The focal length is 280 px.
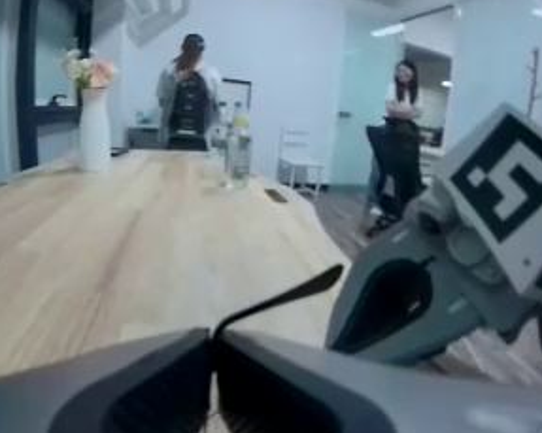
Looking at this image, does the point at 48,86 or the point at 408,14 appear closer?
the point at 48,86

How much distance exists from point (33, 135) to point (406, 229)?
1531 millimetres

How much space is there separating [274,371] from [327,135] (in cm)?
376.2

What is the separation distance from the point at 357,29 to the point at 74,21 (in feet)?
10.796

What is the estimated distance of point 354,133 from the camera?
370.0 centimetres

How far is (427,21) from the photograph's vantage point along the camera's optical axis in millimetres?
3116

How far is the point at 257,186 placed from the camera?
2.452ft

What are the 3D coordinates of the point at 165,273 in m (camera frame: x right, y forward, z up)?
(-0.117, 0.305, -0.066)

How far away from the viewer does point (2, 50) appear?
78.3 cm

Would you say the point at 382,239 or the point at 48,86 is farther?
the point at 48,86

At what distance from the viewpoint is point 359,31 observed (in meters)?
3.300

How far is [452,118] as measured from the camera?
273.1 centimetres

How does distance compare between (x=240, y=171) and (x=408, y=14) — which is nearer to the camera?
(x=240, y=171)

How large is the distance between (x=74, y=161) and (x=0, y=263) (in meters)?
0.701

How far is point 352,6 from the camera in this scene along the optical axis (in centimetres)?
317.0

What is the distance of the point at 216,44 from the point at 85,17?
5.232 ft

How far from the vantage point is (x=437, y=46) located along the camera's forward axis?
3.186 m

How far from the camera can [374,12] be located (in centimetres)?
327.8

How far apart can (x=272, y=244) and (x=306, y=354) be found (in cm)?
33.0

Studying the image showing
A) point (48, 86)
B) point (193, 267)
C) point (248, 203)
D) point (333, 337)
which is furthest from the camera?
point (48, 86)

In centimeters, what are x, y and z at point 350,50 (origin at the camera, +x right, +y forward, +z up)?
(108.2, 333.9, 208.7)

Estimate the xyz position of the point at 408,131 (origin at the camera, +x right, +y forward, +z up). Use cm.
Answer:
(96.5, 189.4, 56.6)

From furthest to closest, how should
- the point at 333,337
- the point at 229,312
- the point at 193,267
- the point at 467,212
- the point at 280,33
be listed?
1. the point at 280,33
2. the point at 193,267
3. the point at 229,312
4. the point at 333,337
5. the point at 467,212
